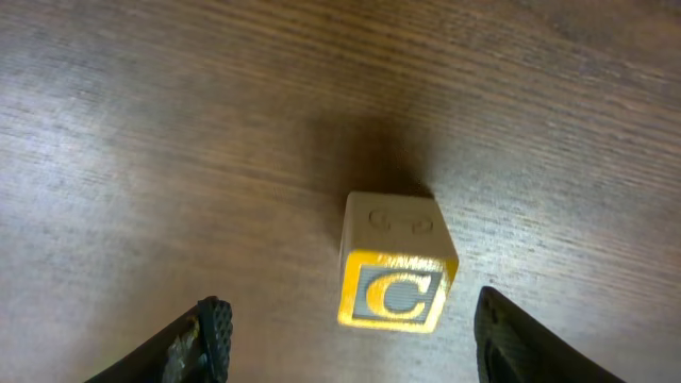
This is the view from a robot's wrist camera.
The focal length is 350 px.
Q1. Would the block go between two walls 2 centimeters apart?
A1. no

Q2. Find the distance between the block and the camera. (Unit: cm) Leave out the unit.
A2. 9.2

